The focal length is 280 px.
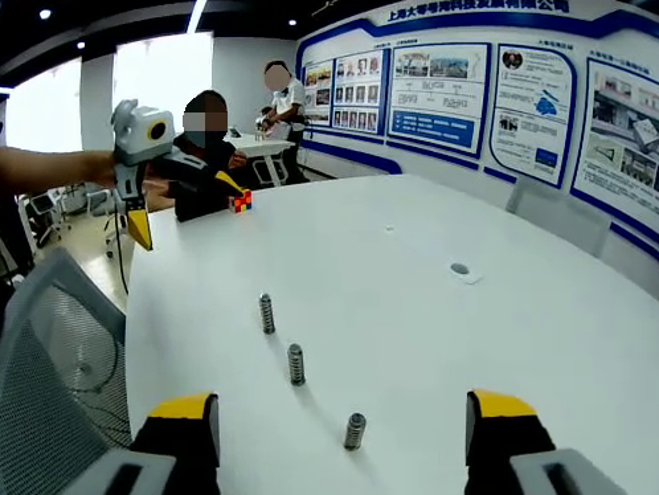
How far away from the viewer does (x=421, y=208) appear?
32.90 inches

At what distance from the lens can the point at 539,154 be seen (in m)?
1.56

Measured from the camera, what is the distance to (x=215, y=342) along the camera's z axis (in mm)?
333

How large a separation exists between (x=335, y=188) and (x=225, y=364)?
30.95 inches

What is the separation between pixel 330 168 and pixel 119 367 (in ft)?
13.31

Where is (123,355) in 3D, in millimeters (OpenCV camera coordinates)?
(-316, 156, 315)

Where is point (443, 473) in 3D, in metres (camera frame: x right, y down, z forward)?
(0.105, 0.210, 0.181)

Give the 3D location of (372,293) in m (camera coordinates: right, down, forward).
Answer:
(0.069, 0.073, 0.442)

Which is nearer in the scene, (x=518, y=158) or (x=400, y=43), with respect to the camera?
(x=518, y=158)

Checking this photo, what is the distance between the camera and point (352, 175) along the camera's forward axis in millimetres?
3669

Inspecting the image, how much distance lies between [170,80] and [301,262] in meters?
4.74

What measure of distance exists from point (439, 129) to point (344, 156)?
163.4 cm

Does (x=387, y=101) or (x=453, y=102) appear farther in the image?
(x=387, y=101)

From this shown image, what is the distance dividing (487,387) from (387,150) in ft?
10.02

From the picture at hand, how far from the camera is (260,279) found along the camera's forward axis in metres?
0.47

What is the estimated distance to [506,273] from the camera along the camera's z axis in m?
0.51

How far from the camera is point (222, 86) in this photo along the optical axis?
3.90 m

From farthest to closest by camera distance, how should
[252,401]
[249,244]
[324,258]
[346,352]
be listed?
[249,244], [324,258], [346,352], [252,401]

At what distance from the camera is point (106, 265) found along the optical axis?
191.6cm

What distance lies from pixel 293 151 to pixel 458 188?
163.8cm

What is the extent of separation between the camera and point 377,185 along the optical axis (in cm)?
104.1

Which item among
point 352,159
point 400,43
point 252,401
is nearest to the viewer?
point 252,401

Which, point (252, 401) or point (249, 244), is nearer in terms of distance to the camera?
point (252, 401)
